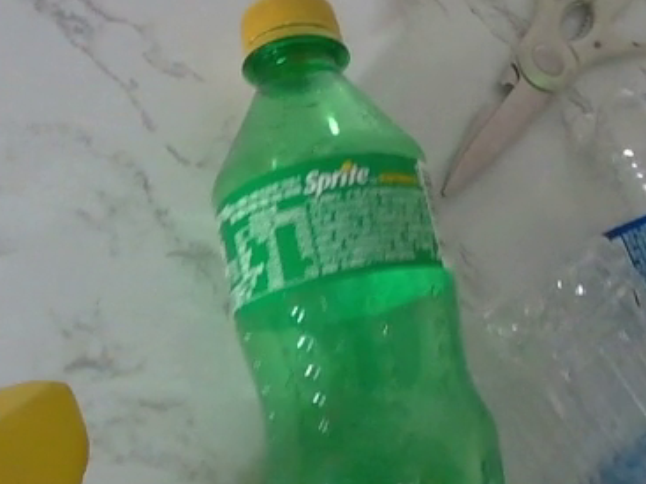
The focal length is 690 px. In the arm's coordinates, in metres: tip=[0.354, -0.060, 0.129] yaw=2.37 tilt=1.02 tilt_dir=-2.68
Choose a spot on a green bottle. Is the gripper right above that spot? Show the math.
Green bottle: pixel (382, 440)
Where the gripper would land: (228, 466)
Gap right in the image ≈ 0.023 m
Gap up in the image ≈ 0.004 m
Image right, in the arm's axes = (cos(yaw), sin(yaw)) = (cos(2.37), sin(2.37)) = (-0.717, 0.697)
Image up, in the arm's axes = (-sin(yaw), cos(yaw)) = (-0.697, -0.717)
Move = gap right × image right + gap up × image up = 0.023 × (-0.717, 0.697) + 0.004 × (-0.697, -0.717) = (-0.019, 0.013) m
Target = tip + move = (0.354, -0.060) + (-0.019, 0.013) = (0.335, -0.047) m
Length of the move = √((-0.019)² + 0.013²) = 0.023 m
Lined up (within 0.02 m)? 0.023 ≥ 0.02, so no
